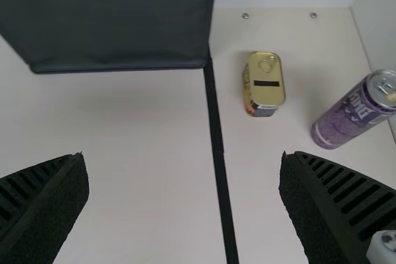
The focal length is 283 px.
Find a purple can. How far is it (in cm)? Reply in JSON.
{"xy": [362, 108], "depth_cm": 34.9}
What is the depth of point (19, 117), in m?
0.440
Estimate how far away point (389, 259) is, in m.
0.059
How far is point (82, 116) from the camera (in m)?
0.450
